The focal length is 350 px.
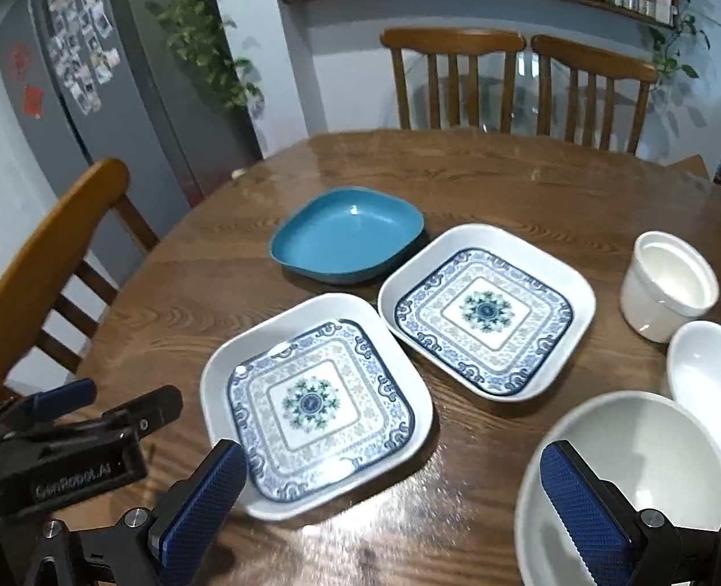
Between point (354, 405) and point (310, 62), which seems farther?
point (310, 62)

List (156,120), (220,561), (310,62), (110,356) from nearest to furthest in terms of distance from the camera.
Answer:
1. (220,561)
2. (110,356)
3. (156,120)
4. (310,62)

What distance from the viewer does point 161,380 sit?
11.11 inches

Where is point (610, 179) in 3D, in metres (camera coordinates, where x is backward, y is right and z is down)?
(-0.389, 0.342, -0.174)

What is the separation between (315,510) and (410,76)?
1.309m

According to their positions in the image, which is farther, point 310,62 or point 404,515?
point 310,62

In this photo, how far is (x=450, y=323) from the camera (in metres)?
0.265

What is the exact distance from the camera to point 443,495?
0.183 meters

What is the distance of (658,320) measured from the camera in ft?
0.655

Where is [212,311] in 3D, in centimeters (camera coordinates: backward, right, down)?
(-32.8, -14.6, 1.5)

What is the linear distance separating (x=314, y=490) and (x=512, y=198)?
1.180 ft

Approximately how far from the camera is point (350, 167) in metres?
0.473

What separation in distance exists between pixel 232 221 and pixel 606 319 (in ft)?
1.426

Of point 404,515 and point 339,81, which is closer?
point 404,515

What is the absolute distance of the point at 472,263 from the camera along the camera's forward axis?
303mm

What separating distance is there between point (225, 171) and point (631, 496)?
143.7cm

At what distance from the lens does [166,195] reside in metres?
1.060

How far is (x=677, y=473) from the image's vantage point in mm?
124

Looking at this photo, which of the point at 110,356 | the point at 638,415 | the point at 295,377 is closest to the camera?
the point at 638,415

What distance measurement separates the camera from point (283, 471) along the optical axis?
209 mm

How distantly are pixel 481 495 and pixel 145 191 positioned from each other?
1316 millimetres

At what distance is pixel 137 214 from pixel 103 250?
1.262 meters

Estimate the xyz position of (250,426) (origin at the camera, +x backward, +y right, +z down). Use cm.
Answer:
(-23.5, -8.2, 9.4)
